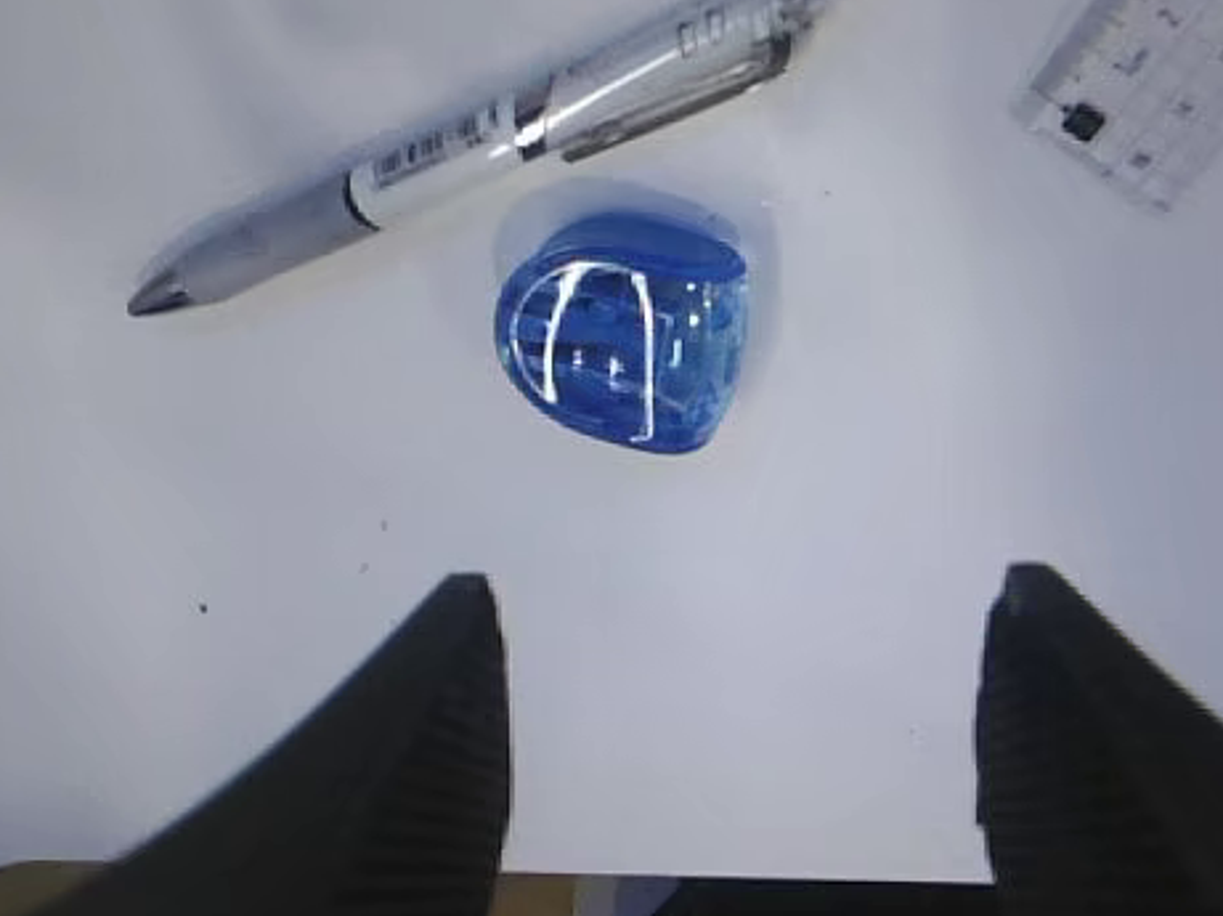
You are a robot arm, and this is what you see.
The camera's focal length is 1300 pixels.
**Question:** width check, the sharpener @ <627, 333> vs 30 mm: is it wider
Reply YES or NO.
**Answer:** YES

